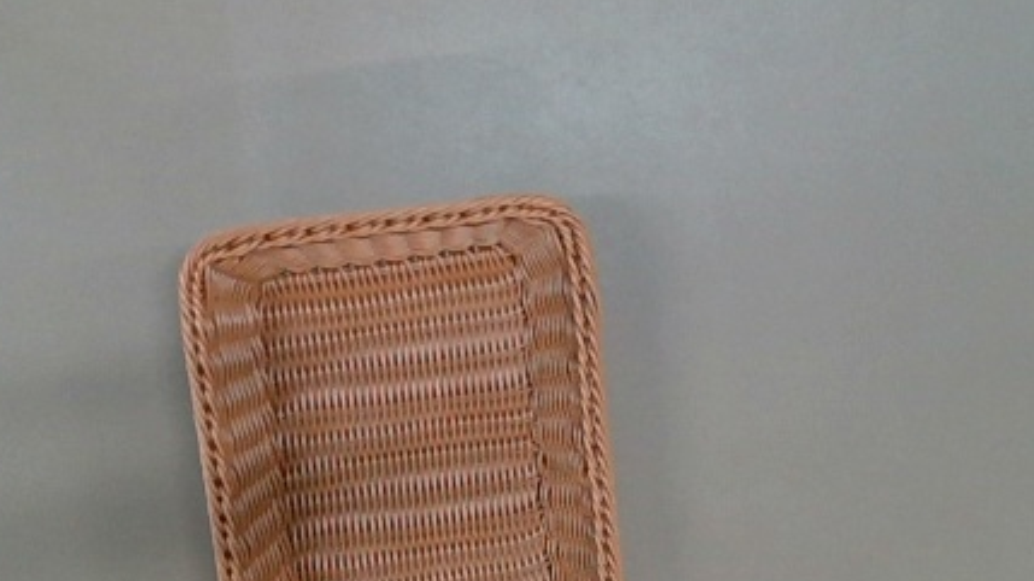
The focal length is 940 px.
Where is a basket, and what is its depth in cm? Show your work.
Location: (398, 391)
Endpoints: (210, 508), (607, 458)
Size in pixels = √((607 − 210)² + (508 − 458)²) = 400 px
Real size ≈ 24.0 cm
Depth = focal length × real size / size in pixels = 940 × 24.0 / 400 = 56.4 cm
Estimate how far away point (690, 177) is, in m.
0.61
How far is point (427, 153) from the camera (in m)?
0.60
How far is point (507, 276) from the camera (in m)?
0.61
